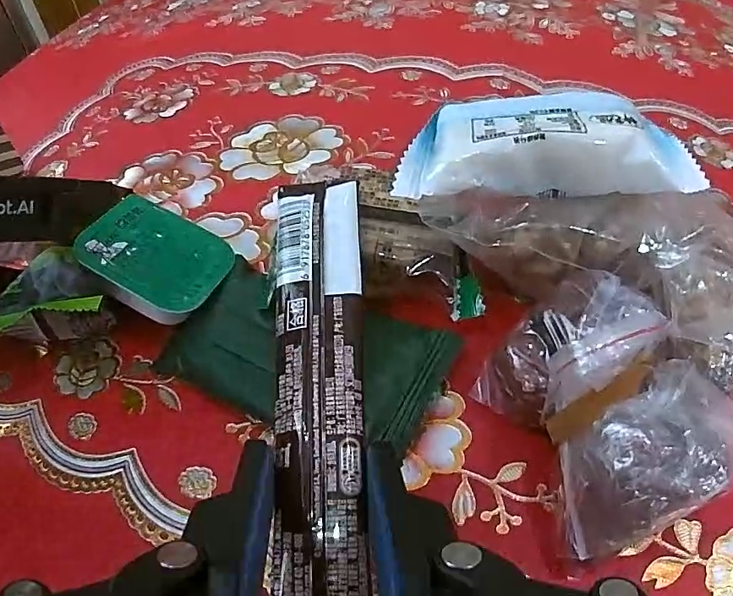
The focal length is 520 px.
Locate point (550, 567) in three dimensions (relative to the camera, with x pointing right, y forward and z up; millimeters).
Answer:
(50, 119, -70)

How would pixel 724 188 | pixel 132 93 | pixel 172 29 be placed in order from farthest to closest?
pixel 172 29 → pixel 132 93 → pixel 724 188

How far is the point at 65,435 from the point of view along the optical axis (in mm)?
155

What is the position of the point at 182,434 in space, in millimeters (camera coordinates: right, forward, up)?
(-58, 153, -43)

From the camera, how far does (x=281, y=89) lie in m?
0.279

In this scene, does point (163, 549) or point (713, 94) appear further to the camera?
point (713, 94)

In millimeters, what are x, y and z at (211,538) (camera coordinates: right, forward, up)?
(-26, 80, -41)

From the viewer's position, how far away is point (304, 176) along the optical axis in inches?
8.86

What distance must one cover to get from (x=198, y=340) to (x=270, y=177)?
0.095 metres

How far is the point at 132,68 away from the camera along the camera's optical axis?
338 mm

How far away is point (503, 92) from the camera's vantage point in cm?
25.5

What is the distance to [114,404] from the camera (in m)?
0.162

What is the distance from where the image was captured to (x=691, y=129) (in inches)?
8.96

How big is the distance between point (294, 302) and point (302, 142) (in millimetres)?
131

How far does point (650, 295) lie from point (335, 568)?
0.356 feet

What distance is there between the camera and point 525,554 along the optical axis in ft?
0.399

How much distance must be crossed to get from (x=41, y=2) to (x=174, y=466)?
776 mm

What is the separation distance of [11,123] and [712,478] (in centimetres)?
46.2

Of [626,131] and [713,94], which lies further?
[713,94]

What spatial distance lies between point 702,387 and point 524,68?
0.739 ft

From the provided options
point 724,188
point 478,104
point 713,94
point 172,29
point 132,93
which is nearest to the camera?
point 478,104

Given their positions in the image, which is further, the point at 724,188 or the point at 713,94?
the point at 713,94

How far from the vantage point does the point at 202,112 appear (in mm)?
274
